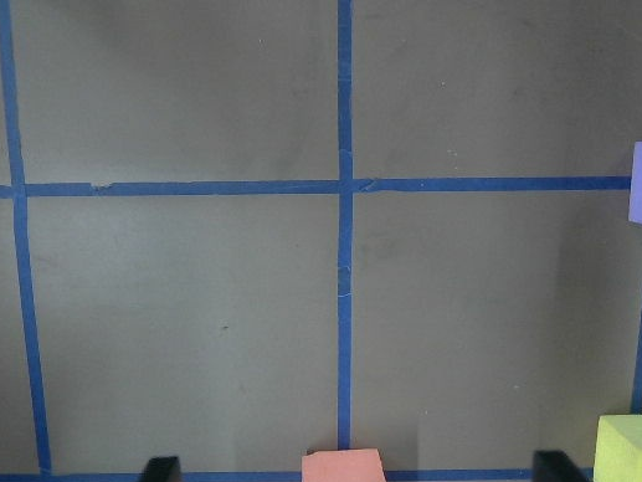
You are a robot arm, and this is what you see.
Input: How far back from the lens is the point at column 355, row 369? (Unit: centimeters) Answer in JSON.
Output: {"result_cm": 45.2}
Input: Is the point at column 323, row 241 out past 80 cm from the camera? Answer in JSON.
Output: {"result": false}
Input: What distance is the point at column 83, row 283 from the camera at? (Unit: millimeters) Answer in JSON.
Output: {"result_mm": 436}
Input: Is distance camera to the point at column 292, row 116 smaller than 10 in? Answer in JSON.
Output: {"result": false}
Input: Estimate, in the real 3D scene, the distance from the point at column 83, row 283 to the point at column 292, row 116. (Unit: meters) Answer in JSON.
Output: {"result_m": 0.203}
